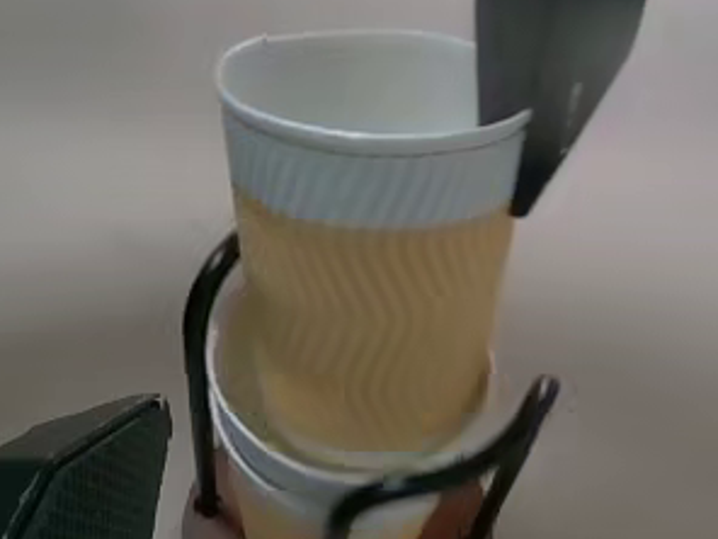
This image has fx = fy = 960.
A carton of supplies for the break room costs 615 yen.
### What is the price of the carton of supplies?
The carton costs 615 yen.

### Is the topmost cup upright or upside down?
It is upright, with its open rim facing up.

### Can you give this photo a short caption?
Gripper handling a cup above a wire holder

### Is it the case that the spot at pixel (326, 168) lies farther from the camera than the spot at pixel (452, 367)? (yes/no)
no

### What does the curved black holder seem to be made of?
Metal wire, probably coated

